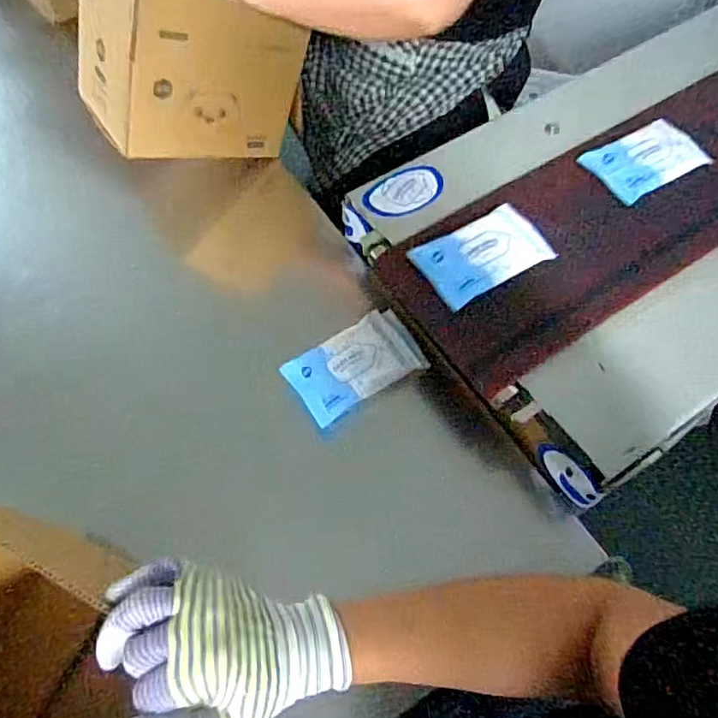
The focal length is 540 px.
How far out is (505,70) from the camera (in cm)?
97.7

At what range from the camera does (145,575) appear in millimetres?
335

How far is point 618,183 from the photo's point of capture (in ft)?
2.19

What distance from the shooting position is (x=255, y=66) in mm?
708

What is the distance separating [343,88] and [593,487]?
810 mm

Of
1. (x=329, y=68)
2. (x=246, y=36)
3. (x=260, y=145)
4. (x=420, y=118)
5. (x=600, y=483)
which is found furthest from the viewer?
(x=329, y=68)

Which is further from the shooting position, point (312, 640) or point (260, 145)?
point (260, 145)

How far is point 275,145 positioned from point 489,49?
422mm

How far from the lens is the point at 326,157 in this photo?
937 mm

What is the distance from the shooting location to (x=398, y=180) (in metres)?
0.68

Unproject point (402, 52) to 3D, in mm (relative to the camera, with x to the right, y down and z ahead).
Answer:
(74, -519, 928)

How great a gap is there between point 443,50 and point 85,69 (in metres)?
0.55

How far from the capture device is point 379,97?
0.94 meters

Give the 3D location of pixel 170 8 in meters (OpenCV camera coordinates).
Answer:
(-0.207, -0.386, 0.602)

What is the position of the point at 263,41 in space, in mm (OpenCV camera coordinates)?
(-120, -399, 688)

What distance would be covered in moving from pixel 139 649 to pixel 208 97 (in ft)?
2.10

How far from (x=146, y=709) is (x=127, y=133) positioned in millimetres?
626

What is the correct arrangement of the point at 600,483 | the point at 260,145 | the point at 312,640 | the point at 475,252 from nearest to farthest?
the point at 312,640 < the point at 600,483 < the point at 475,252 < the point at 260,145

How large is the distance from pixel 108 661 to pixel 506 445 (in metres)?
0.45

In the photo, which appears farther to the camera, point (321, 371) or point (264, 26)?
point (264, 26)

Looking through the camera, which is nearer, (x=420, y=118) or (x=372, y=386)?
(x=372, y=386)

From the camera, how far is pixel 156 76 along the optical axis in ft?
2.09

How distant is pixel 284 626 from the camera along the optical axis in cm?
34.3
